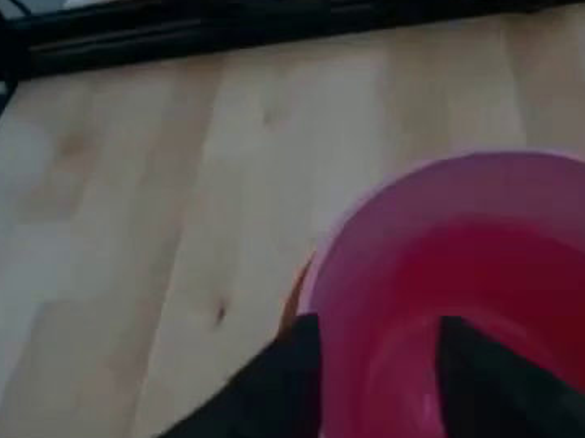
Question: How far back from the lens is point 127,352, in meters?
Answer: Around 0.302 meters.

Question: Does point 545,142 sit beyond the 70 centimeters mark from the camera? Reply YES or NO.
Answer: NO.

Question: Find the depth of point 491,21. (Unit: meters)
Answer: Around 0.396 meters.

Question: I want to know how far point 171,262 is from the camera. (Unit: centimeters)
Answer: Around 33.4 centimeters.

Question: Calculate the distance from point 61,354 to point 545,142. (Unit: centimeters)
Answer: Around 31.7 centimeters.

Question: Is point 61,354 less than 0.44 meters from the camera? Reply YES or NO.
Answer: YES.

